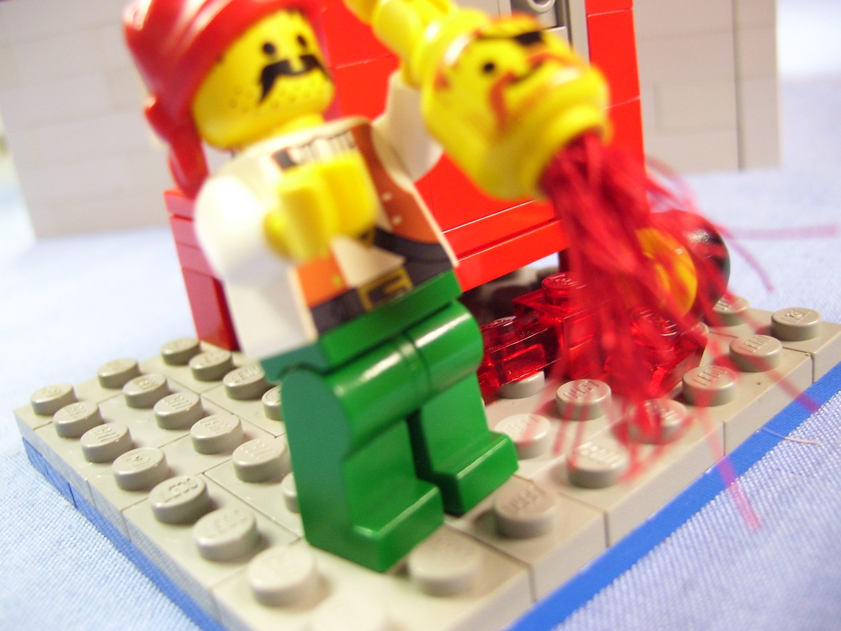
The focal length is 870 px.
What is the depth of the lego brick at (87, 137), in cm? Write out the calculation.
Opposite edges: (30, 146), (154, 135)
True span ≈ 3.0 cm
Apparent span = √((154 − 30)² + (146 − 135)²) = 124 px
Depth = focal length × true span ÷ apparent span = 870 × 3.0 ÷ 124 = 21.0 cm
